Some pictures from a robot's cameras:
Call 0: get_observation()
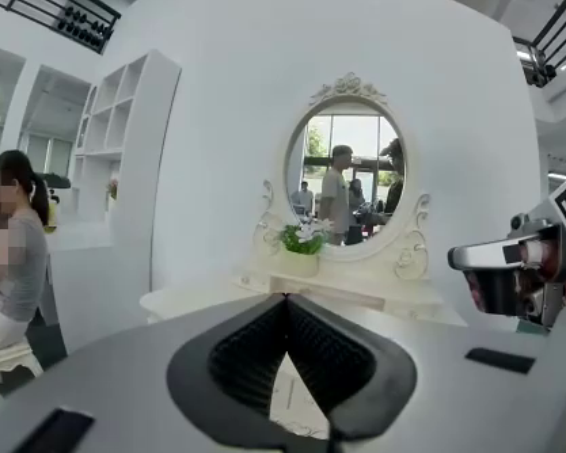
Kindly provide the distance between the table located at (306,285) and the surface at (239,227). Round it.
41 cm.
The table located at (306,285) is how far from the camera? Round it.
69 cm.
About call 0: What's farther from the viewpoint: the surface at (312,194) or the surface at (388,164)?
The surface at (312,194).
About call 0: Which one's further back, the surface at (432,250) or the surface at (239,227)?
The surface at (239,227).
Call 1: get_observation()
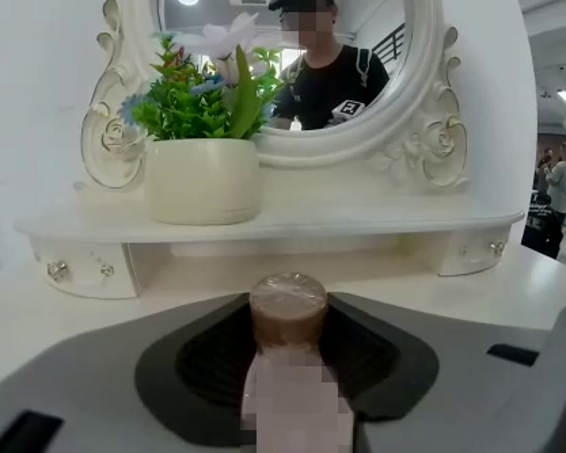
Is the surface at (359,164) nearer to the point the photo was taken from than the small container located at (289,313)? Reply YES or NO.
NO.
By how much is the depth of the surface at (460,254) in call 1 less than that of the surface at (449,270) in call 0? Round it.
38 cm.
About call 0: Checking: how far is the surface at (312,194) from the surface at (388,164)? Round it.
32 cm.
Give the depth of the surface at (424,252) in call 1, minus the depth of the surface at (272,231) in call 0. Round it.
-56 cm.
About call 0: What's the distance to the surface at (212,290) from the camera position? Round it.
71 cm.
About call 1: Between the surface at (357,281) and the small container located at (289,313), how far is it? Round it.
20 cm.
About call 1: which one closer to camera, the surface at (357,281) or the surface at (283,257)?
The surface at (357,281).
